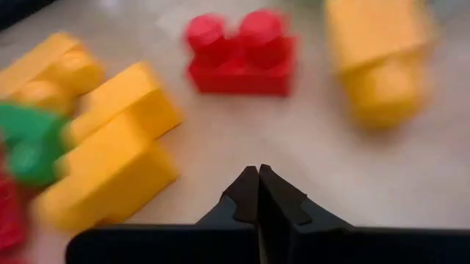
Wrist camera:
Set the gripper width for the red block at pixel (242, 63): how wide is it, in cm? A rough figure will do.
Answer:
4 centimetres
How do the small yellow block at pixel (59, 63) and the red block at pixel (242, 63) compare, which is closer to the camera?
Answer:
the red block
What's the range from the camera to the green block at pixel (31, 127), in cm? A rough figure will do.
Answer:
14 centimetres
